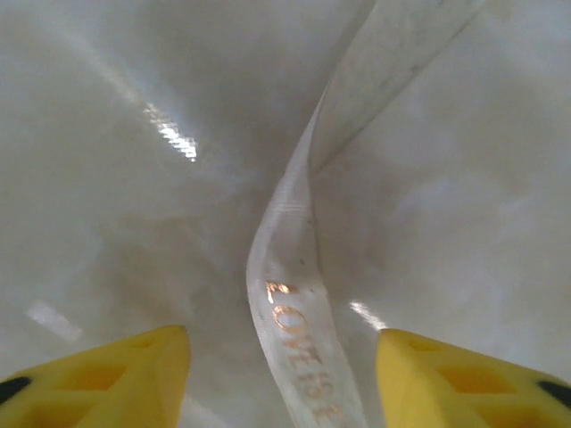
The lettered ribbon seen at <290, 294> appears at a camera distance of 10.5 centimetres.
Out of pixel <549, 153> and pixel <457, 363>, the one further from the camera is pixel <549, 153>.
The direct distance between the lettered ribbon seen at <290, 294> and pixel <492, 15> works out to 9.3 centimetres.
Comparing pixel <128, 61> with pixel <516, 337>, the nearer to the camera is pixel <128, 61>.
